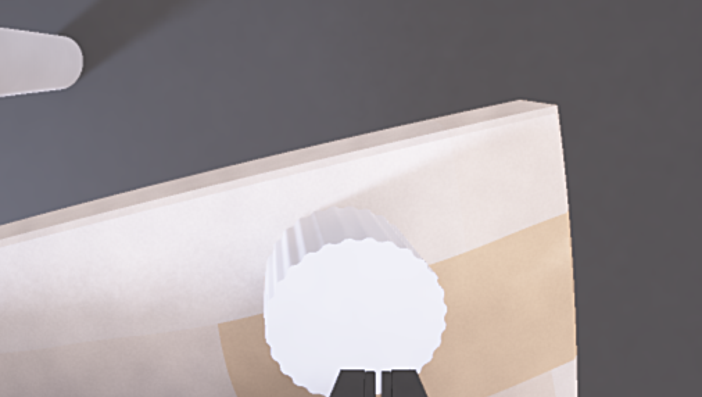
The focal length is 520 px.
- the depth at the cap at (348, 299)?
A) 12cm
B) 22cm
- A
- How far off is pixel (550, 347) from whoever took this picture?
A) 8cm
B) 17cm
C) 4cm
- B
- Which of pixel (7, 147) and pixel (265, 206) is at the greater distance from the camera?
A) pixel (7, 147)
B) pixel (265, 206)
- A
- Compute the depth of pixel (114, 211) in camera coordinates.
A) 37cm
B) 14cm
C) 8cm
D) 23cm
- B
